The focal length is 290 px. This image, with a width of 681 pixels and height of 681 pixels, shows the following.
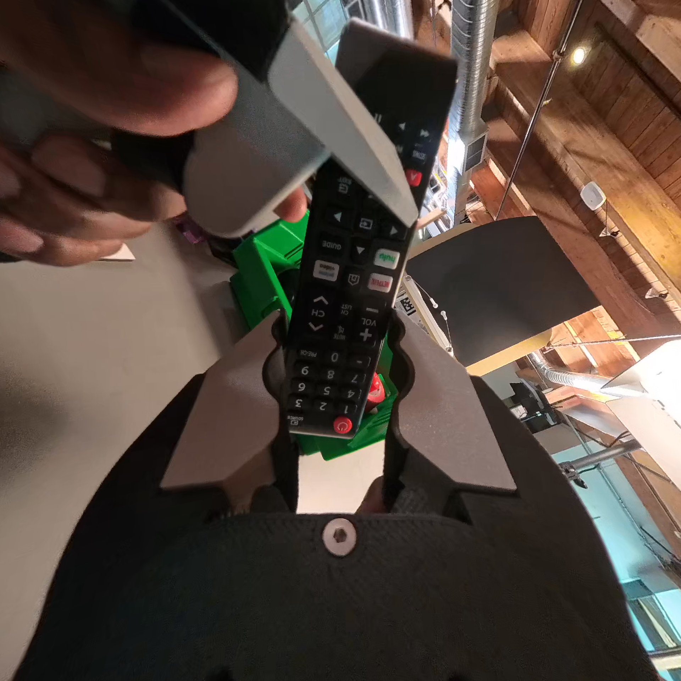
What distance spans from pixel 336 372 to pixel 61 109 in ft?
0.41

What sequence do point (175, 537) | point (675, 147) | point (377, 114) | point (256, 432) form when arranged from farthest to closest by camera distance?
point (675, 147), point (377, 114), point (256, 432), point (175, 537)

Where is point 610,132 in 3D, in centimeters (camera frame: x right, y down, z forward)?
(264.0, -203.7, 279.3)

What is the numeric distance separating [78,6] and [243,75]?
0.110 ft

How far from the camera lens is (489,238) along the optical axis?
2.268 ft

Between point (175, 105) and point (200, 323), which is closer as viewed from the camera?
point (175, 105)

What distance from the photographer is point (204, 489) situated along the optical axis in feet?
0.20

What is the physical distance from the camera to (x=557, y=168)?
3.72 metres

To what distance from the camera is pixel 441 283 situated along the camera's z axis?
0.67m

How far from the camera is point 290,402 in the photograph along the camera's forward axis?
13.7 centimetres

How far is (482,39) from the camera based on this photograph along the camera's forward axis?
2.62 metres

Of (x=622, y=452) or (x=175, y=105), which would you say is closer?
(x=175, y=105)

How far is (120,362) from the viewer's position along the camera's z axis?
15.0 cm

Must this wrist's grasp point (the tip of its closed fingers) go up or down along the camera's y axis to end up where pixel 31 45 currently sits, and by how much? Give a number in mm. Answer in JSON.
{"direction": "up", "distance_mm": 49}

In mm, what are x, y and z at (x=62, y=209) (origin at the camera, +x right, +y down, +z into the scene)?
(-91, -43, 93)

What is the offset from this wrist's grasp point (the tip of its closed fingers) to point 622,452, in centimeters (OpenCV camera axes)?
(58.3, 24.4, 43.5)

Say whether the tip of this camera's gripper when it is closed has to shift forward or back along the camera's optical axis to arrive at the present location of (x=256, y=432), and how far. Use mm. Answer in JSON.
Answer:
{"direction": "back", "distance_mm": 80}

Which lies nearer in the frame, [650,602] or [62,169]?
[62,169]

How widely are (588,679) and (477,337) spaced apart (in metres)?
0.65

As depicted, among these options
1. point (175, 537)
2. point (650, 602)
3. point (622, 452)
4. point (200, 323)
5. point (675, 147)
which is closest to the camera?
point (175, 537)

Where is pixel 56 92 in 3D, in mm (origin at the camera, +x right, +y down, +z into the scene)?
(-67, -59, 67)

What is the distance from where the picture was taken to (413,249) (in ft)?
2.28

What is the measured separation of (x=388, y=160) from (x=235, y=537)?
10.7 cm

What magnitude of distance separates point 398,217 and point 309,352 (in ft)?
0.22

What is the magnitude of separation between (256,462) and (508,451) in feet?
0.20

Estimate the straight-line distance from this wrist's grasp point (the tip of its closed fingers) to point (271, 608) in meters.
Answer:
0.12

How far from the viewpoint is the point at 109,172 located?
0.09 m
